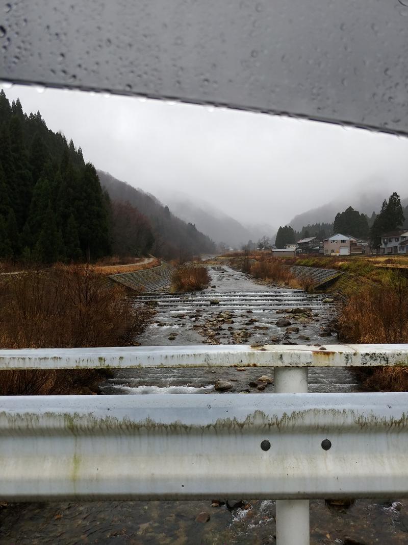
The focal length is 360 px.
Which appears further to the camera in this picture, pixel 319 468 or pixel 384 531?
pixel 384 531

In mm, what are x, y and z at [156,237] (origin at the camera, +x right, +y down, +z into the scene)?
(-8973, -6694, 69000)

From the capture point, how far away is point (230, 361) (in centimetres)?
170

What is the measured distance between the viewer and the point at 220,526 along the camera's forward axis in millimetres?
3078

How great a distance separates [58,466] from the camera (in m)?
1.33

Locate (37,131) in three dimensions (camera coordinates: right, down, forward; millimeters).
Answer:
(-23497, -19934, 51188)

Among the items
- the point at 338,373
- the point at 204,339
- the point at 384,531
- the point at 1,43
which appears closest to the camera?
the point at 1,43

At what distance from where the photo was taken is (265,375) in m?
7.05

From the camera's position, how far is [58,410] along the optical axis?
4.38ft

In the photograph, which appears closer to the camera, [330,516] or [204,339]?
[330,516]

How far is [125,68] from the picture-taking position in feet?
4.36

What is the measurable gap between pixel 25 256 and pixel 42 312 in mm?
18865

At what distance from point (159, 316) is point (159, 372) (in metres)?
7.49

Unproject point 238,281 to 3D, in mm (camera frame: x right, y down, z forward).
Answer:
(3259, 809, 33844)

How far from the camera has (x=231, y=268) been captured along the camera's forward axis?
59.7 metres

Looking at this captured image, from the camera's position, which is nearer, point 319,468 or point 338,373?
point 319,468

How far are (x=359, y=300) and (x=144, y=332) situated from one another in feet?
22.1

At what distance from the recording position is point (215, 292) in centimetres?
2331

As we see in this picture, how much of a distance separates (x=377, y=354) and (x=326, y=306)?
16.0 metres

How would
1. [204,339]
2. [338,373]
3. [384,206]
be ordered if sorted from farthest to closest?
[384,206]
[204,339]
[338,373]

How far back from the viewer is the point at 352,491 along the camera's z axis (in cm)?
130

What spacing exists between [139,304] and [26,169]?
26739mm

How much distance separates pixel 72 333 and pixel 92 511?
4.36 meters
